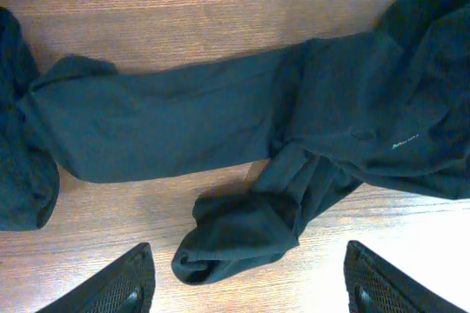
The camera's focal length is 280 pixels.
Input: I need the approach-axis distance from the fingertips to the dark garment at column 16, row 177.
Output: 15.8 cm
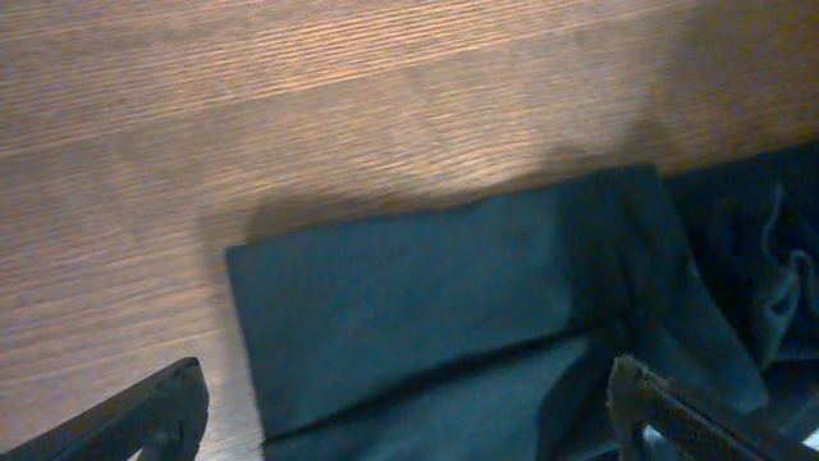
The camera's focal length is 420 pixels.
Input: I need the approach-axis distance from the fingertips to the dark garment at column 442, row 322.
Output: 8.6 cm
